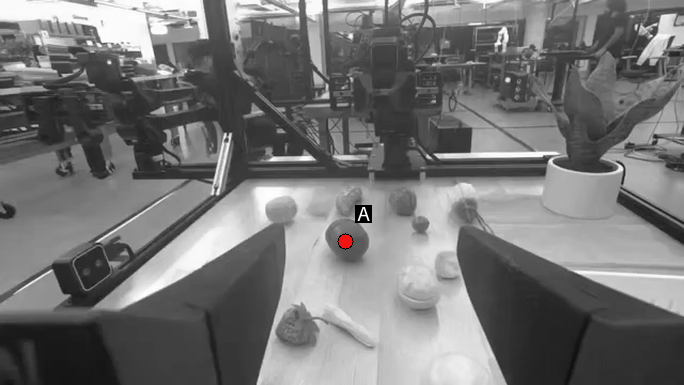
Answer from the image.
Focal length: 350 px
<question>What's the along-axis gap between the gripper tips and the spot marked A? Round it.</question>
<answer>29 cm.</answer>
